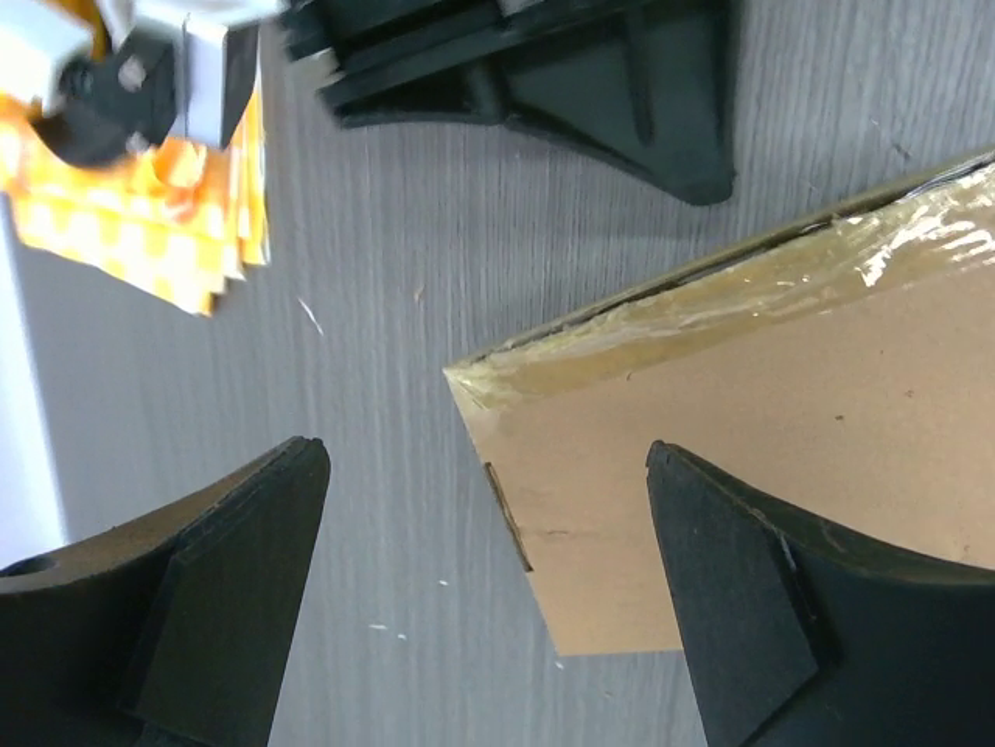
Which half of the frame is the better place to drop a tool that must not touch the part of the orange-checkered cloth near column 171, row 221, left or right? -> Right
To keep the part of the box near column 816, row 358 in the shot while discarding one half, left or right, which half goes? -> Left
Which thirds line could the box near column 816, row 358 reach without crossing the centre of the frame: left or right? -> Right
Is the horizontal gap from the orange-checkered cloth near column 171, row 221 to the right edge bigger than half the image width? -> Yes
